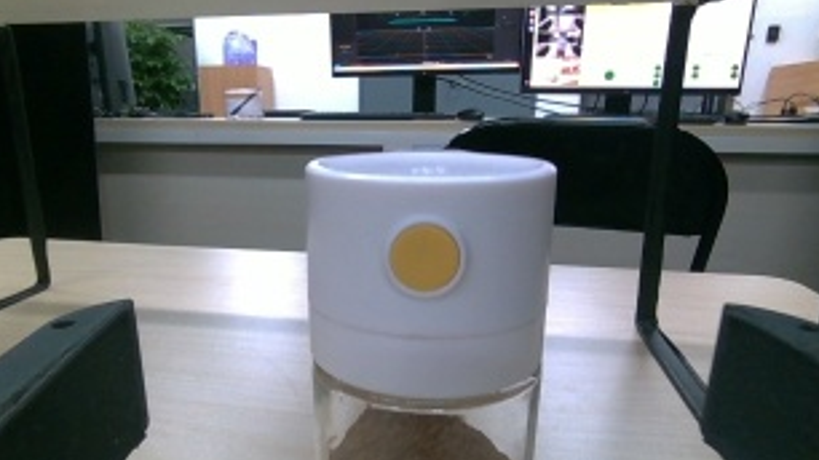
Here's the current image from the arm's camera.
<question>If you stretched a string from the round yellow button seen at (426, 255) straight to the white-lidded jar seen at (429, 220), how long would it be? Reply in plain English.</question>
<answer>0.7 cm</answer>
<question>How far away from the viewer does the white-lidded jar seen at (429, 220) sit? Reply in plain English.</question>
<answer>I'd say 11.5 cm.</answer>
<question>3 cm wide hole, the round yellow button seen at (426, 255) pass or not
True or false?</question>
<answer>true</answer>
